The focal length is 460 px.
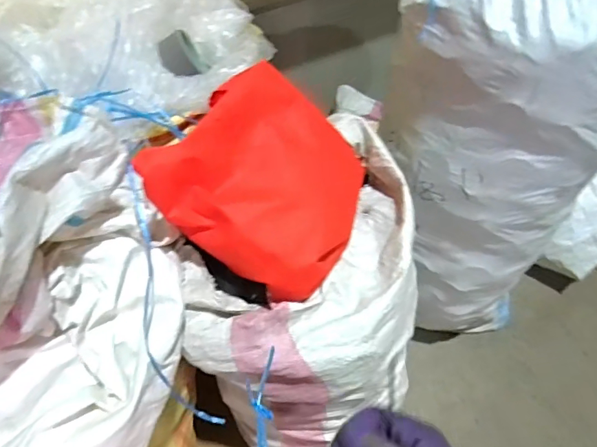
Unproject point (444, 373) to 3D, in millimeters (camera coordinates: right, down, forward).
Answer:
(404, 419, 1326)

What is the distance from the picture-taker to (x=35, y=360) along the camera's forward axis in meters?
0.588

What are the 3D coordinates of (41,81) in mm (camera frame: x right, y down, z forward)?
(-452, -250, 785)

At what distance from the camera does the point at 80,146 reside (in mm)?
496

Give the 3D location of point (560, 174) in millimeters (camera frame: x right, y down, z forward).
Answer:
(450, -84, 837)

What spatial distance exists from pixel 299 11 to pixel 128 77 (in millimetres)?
877

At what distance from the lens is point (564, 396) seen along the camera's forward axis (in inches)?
50.41

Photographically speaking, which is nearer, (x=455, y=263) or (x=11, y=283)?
(x=11, y=283)

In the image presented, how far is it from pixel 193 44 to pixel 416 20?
45.1cm

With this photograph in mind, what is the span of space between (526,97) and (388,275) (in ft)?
1.143

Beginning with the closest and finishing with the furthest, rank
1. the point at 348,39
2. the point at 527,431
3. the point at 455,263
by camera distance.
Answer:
the point at 455,263 → the point at 527,431 → the point at 348,39

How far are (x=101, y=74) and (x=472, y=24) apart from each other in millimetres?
593

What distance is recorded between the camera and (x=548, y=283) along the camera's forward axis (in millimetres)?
1525

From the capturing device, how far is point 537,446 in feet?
3.884

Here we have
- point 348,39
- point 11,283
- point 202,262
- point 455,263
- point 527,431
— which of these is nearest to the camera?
point 11,283

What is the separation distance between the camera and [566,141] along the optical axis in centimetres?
78.2

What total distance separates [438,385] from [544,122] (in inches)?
31.02

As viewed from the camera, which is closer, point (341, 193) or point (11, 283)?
point (11, 283)

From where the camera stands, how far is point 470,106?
80.2 centimetres

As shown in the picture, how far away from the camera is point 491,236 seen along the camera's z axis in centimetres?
97.5

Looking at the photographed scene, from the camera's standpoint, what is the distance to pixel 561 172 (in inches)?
32.76

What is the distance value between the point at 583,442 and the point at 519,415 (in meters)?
0.170

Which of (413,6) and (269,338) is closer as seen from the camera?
(269,338)
